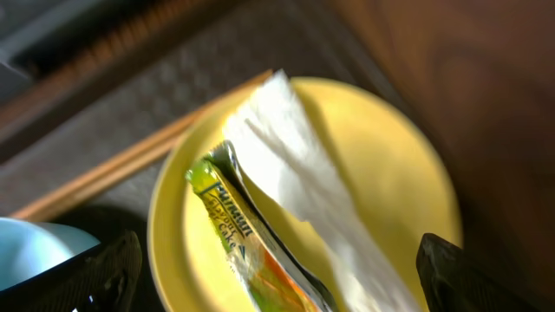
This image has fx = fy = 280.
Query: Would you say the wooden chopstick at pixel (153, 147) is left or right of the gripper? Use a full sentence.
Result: With the gripper as reference, the wooden chopstick at pixel (153, 147) sits to the left.
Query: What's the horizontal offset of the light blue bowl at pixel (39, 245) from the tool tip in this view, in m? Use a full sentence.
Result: In the left-right direction, the light blue bowl at pixel (39, 245) is displaced from the claw by 0.160 m left.
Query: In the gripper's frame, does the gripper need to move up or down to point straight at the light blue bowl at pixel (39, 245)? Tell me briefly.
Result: Go down.
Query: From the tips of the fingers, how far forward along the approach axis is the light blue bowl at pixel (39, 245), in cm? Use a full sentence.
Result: In the gripper's forward direction, the gap from the tips to the light blue bowl at pixel (39, 245) measures 7.4 cm.
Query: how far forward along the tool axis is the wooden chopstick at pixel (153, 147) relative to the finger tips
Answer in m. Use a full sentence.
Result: To be level with the wooden chopstick at pixel (153, 147), the gripper must still advance 0.103 m.
